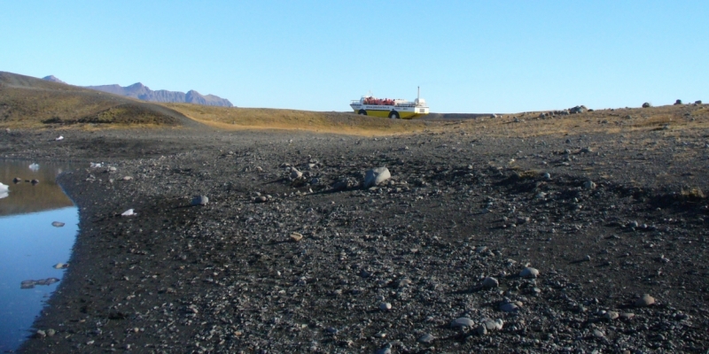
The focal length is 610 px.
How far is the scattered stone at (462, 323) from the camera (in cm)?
555.5
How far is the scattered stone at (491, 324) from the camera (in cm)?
546.9
